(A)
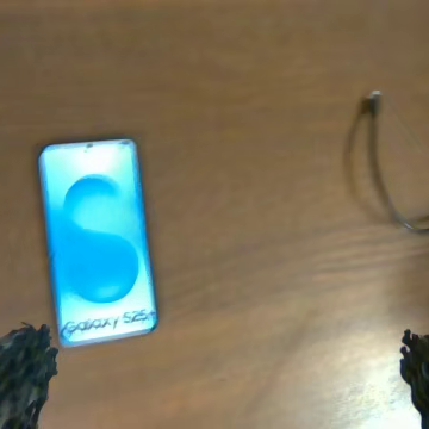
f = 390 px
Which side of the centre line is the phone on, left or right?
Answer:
Left
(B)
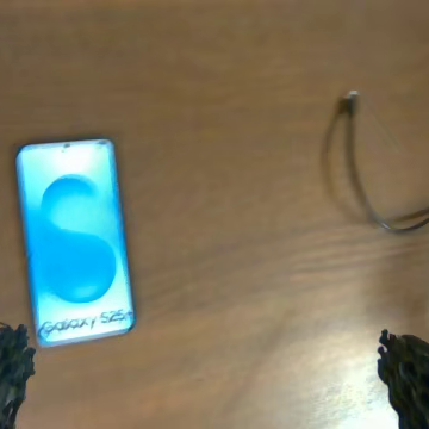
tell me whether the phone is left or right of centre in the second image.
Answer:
Left
